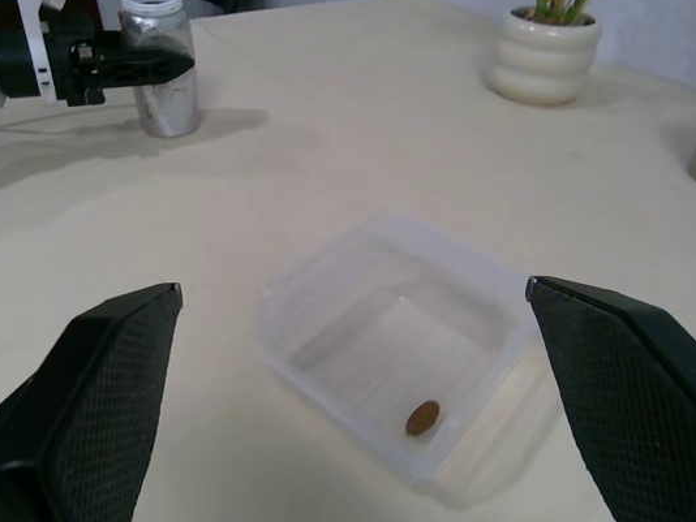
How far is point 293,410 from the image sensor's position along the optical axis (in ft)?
0.806

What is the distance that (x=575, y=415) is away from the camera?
0.089m

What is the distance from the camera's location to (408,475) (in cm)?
22.4

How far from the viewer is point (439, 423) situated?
0.246 m

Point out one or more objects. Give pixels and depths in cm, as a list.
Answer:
- box [396,336]: 28.7 cm
- little bean [424,419]: 23.7 cm

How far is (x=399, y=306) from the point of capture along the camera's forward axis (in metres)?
0.304

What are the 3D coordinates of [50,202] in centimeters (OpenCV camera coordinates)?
(-22.2, -4.4, 36.5)

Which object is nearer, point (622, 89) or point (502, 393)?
point (502, 393)

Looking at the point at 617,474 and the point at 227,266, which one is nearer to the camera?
the point at 617,474

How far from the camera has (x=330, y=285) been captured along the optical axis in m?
0.313

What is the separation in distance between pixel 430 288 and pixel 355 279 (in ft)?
0.152

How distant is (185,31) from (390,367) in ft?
1.016

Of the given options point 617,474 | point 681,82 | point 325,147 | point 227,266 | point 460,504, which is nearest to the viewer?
point 617,474

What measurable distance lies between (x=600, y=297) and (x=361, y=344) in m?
0.202

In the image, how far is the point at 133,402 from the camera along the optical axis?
3.01 inches

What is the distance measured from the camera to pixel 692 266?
1.161 feet

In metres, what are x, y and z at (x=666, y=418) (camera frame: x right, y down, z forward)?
(0.041, 0.020, 0.068)

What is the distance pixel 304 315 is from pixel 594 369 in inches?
8.69
